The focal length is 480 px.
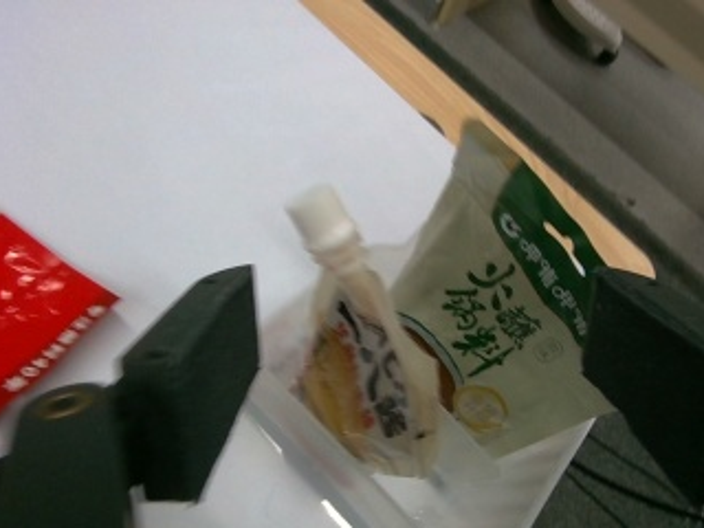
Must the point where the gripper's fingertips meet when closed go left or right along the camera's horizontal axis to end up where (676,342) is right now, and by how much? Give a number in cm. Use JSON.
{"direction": "right", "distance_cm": 3.4}

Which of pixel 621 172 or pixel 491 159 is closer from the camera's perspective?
pixel 491 159

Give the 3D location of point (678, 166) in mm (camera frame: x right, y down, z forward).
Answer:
(1059, -318, 1475)

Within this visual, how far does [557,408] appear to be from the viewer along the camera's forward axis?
21.8cm

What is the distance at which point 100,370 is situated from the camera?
265 millimetres

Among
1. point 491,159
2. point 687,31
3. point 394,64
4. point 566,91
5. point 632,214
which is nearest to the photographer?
point 491,159

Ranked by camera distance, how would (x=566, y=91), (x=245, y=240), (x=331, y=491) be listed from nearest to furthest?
(x=331, y=491) → (x=245, y=240) → (x=566, y=91)

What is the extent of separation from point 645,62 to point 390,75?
1.741m

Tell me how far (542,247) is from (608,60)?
1790 millimetres

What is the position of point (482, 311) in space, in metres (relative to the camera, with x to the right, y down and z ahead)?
(0.066, 0.024, 0.236)

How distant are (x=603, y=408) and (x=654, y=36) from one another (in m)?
1.278

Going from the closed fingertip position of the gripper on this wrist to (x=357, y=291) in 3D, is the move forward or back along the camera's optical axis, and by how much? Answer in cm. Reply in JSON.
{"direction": "forward", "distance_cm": 4.2}

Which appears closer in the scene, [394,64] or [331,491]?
[331,491]

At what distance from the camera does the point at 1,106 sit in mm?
325

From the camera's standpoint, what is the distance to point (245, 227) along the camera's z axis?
32.5 centimetres

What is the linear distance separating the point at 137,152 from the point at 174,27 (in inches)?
5.21

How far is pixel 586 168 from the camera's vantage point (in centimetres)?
136.8

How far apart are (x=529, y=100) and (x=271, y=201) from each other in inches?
52.94

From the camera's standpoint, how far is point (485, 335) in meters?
0.238

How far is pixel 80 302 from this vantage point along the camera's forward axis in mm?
265

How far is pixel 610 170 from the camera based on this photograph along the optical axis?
4.551 feet

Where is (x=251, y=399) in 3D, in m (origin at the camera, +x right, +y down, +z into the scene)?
(-0.056, 0.076, 0.274)

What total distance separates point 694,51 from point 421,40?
0.733 m

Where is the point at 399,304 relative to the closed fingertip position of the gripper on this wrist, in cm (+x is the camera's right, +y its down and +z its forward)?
(1.0, 1.6, 14.9)

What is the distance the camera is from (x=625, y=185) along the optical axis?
1.373 meters

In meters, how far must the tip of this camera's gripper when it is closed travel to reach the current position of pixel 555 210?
0.089

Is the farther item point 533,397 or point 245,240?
point 245,240
